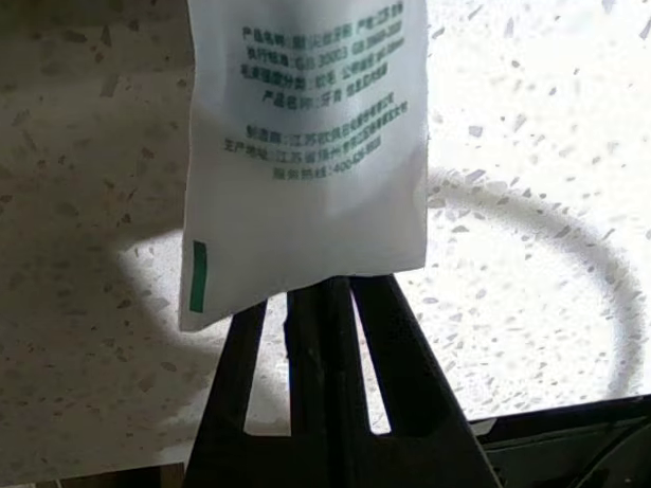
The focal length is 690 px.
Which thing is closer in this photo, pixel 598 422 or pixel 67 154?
pixel 67 154

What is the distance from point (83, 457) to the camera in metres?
0.208

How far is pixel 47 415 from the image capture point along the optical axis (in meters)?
0.192

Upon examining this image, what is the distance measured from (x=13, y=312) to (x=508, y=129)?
0.422 feet

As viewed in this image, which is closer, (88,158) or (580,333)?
(88,158)

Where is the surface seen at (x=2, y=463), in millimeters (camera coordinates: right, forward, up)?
(-99, 201, -67)

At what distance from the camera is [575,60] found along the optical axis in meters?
0.158

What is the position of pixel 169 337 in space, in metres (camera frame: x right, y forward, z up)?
(-0.043, 0.184, -0.025)

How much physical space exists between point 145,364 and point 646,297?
0.492ft

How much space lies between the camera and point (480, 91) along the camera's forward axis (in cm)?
15.7

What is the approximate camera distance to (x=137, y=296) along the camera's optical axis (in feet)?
0.566

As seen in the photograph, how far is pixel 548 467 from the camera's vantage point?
413 millimetres

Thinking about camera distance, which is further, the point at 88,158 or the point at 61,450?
the point at 61,450

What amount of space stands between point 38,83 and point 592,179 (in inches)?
5.29

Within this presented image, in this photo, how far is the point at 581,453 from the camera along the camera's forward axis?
1.345 feet

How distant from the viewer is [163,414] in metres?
0.202

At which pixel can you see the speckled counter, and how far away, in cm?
(635, 132), 17.6 cm
